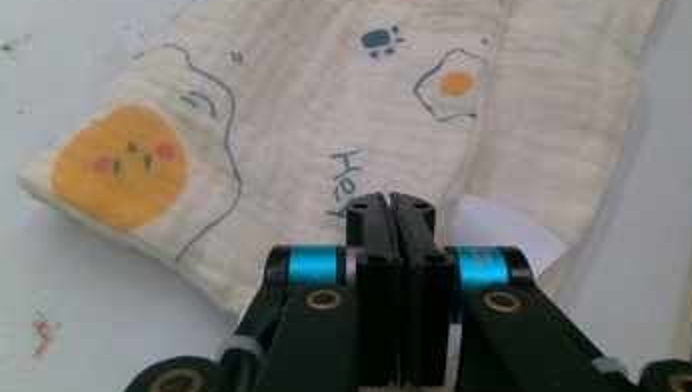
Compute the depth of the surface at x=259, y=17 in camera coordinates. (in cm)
The range from the camera to the surface at x=259, y=17 is 16.0 centimeters.
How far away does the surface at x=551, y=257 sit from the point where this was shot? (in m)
Looking through the camera, the surface at x=551, y=257 is about 0.121 meters away.
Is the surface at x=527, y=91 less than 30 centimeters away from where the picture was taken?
Yep.
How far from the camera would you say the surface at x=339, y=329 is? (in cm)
Measured from the camera, the surface at x=339, y=329 is 6.3 centimeters away.
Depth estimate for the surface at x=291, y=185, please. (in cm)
In this image, the depth of the surface at x=291, y=185 is roughly 12.6 centimeters.
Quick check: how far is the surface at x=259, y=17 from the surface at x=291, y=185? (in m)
As the crow flies, the surface at x=259, y=17 to the surface at x=291, y=185 is 0.073 meters.
